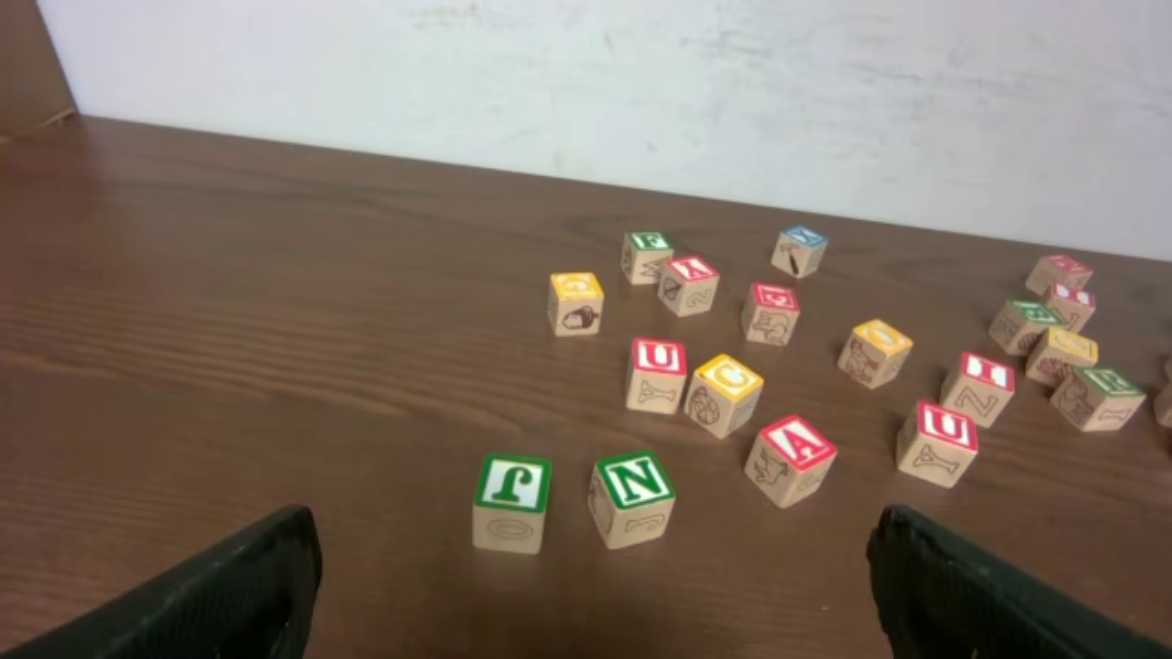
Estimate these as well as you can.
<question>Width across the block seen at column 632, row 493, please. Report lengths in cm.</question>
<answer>4.1 cm.</answer>
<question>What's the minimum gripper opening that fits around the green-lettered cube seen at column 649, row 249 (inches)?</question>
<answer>1.5 in.</answer>
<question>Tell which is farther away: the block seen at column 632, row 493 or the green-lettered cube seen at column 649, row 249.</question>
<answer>The green-lettered cube.</answer>
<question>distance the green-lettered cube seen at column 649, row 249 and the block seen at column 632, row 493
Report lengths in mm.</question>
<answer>224 mm.</answer>
